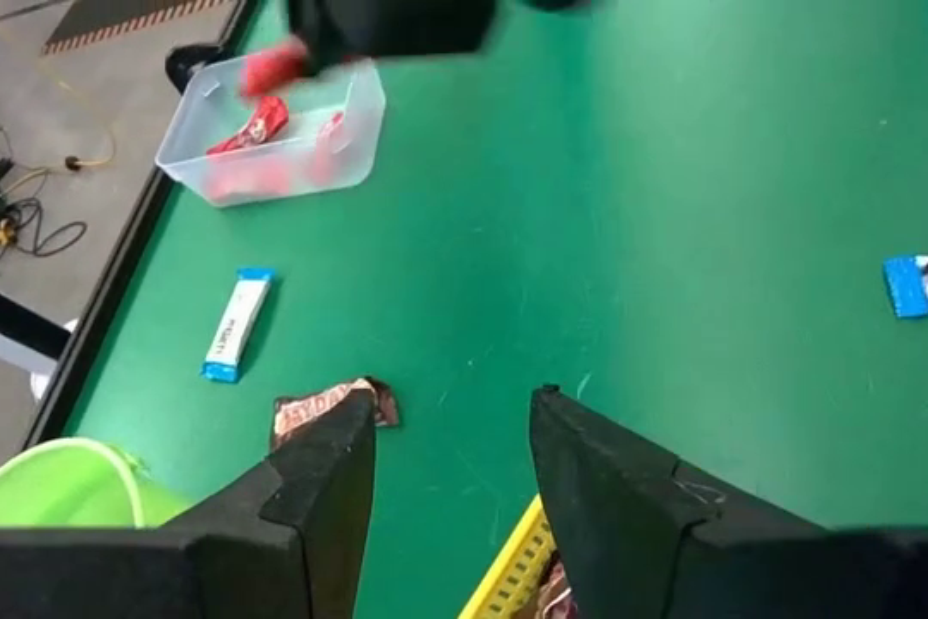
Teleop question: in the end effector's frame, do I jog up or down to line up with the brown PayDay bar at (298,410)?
down
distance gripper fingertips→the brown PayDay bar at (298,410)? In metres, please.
0.259 metres
